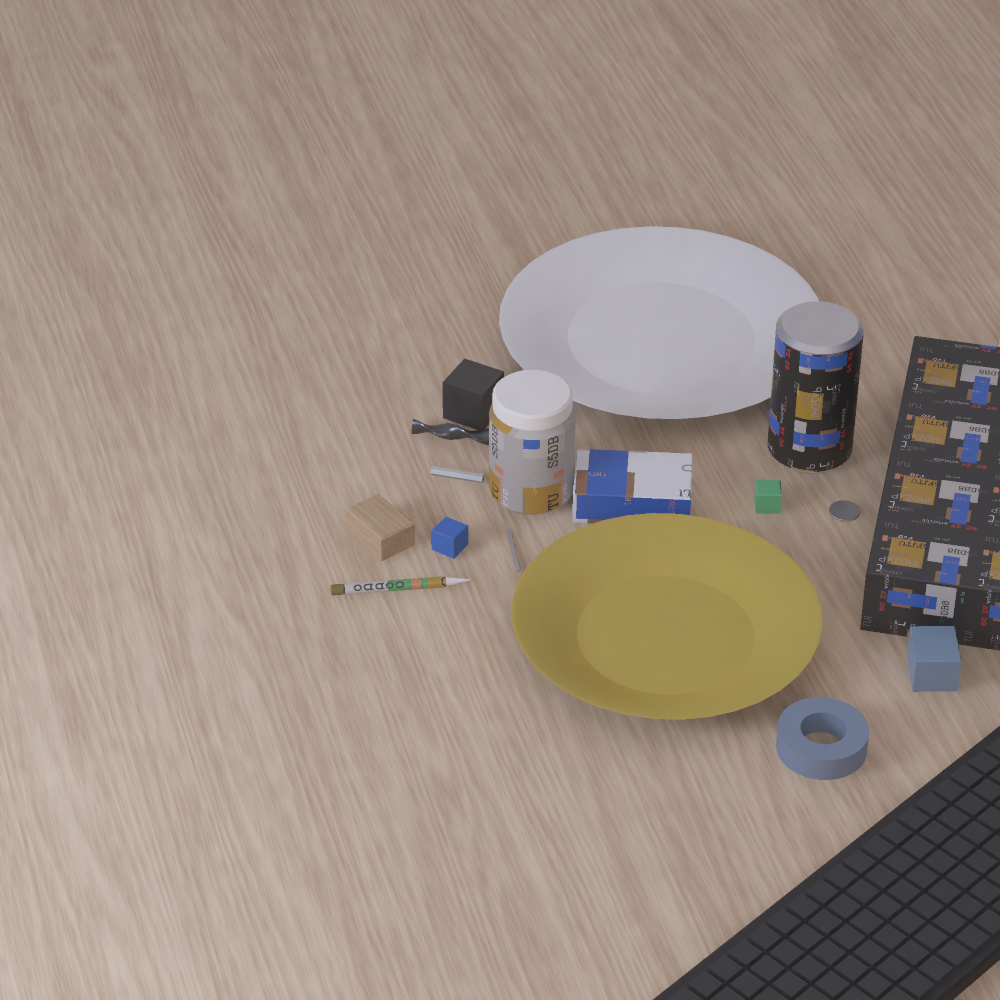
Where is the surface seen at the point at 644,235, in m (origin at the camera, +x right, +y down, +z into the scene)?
(0.121, -0.222, 2.625)

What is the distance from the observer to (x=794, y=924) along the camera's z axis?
2026 millimetres

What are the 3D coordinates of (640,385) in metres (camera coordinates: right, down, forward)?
(0.112, -0.091, 2.491)

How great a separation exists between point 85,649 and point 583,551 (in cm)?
37.2

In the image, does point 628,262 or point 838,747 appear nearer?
point 838,747

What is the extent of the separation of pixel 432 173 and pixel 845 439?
523mm

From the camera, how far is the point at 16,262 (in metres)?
2.626

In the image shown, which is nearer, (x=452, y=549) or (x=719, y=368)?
(x=452, y=549)

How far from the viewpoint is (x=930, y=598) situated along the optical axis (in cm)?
223.9

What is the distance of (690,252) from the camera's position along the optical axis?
261.5 cm

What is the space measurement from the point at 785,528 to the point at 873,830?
1.096 feet

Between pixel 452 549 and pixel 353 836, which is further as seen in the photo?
pixel 452 549

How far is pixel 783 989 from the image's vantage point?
1.983 meters

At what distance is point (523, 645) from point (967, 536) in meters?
0.335

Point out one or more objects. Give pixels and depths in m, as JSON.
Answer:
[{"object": "block", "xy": [933, 659], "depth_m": 2.204}, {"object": "plate", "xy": [653, 320], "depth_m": 2.559}]

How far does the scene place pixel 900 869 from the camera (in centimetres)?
206.4

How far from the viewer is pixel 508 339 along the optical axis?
98.75 inches

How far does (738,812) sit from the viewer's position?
212.8 centimetres
